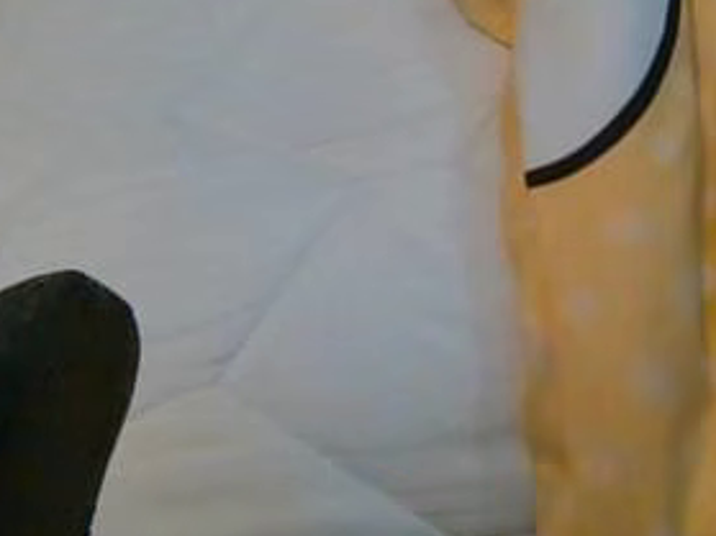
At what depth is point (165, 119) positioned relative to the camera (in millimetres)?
425

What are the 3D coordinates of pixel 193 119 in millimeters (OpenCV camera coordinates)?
(-65, -59, 421)

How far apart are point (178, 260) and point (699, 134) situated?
0.179m

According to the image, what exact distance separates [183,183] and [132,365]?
0.979ft

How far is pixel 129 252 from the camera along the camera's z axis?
1.252 ft

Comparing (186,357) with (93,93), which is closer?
(186,357)

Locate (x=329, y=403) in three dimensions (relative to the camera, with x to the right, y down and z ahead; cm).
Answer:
(-0.9, 4.3, 33.9)

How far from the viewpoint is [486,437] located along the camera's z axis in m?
0.334

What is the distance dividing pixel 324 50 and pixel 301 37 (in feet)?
0.051

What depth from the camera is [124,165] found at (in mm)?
413

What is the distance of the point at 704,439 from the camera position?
297 millimetres

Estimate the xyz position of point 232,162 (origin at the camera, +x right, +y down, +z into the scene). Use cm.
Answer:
(-4.7, -3.9, 39.9)

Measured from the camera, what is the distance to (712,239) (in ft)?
1.014

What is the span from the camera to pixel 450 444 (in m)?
0.334

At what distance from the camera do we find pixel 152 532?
334 millimetres

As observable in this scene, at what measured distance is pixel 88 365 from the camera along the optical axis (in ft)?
0.301

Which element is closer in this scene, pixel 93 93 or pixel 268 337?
pixel 268 337

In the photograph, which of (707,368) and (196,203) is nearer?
(707,368)

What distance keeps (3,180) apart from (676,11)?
26.3 cm

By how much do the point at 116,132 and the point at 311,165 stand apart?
0.091m

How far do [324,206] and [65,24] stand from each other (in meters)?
0.193
